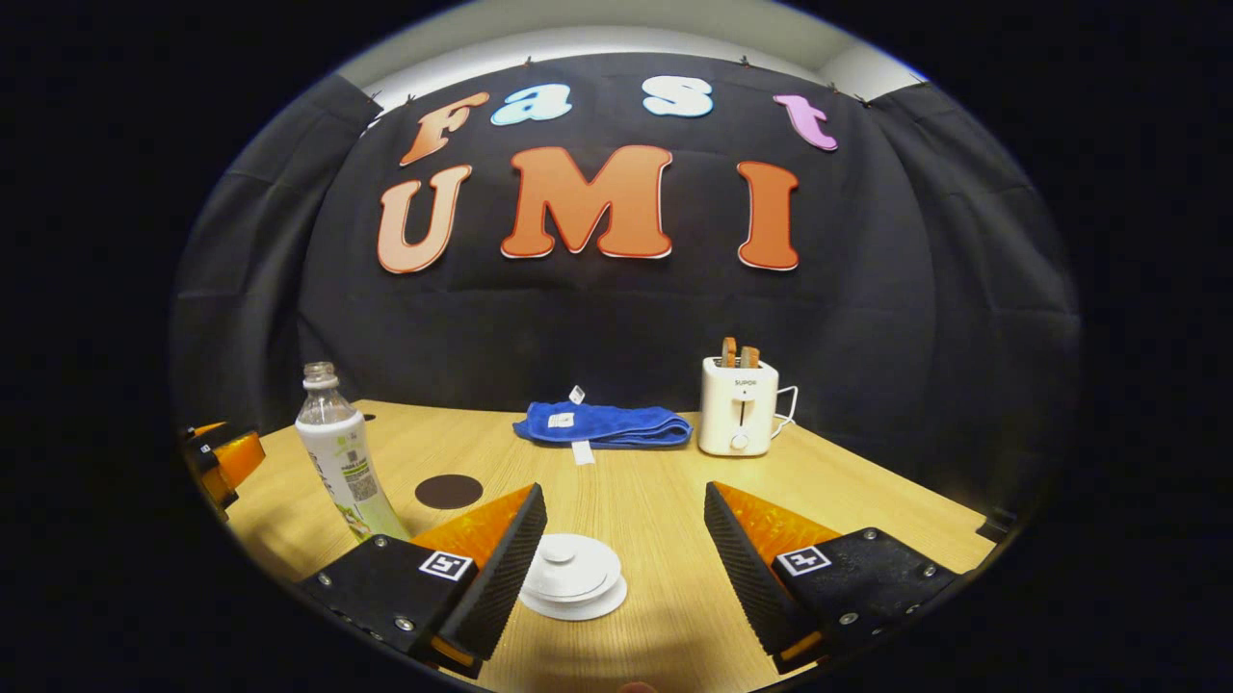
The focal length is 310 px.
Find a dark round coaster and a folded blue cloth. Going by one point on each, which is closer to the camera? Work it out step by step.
Dark round coaster: pixel (450, 491), depth ≈ 32.6 cm
Folded blue cloth: pixel (603, 424), depth ≈ 58.5 cm
Compare the depths: 32.6 < 58.5
Closer: dark round coaster
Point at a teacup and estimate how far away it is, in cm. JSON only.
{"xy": [572, 575], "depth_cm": 16.0}
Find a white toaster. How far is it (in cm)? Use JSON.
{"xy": [741, 403], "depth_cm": 48.1}
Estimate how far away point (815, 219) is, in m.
0.650
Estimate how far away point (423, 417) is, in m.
0.632
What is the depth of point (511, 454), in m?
0.482
